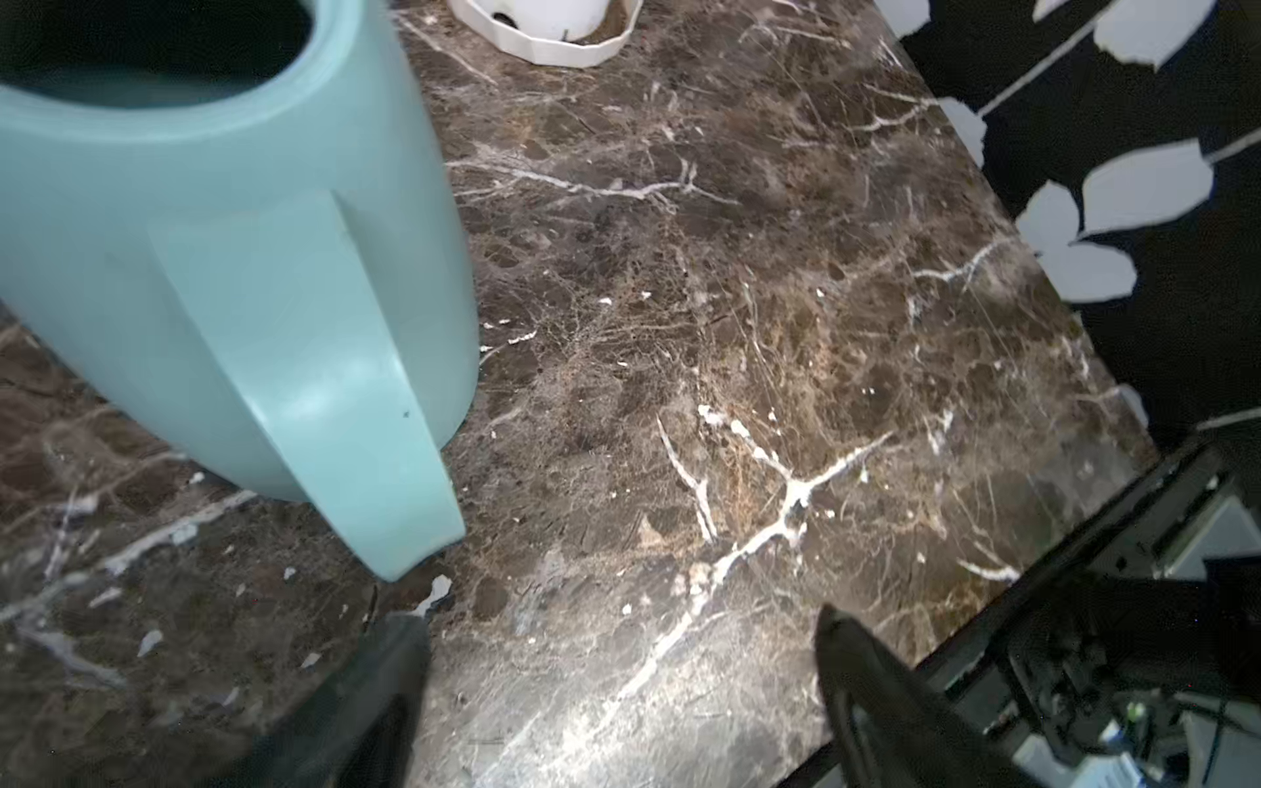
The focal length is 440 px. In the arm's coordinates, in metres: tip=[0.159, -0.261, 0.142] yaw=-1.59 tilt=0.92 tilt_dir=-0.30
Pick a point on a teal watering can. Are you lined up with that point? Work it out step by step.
Teal watering can: at (234, 255)
Where the gripper would land if lowered vertically: (527, 605)
Error right in the picture: about -0.078 m
Error up in the picture: about 0.060 m
Picture right, in the arm's axes = (cos(yaw), sin(yaw)) = (cos(-1.59), sin(-1.59)) = (-0.019, -1.000)
Picture up, in the arm's axes = (-sin(yaw), cos(yaw)) = (1.000, -0.019)
Move = error right * picture right + error up * picture up = -0.078 * (-0.019, -1.000) + 0.060 * (1.000, -0.019) = (0.061, 0.077) m
Goal = tip + move = (0.159, -0.261) + (0.061, 0.077) = (0.220, -0.184) m
Distance to move = sqrt(0.061^2 + 0.077^2) = 0.098 m
Lined up (within 0.02 m)? 0.098 >= 0.02, so no
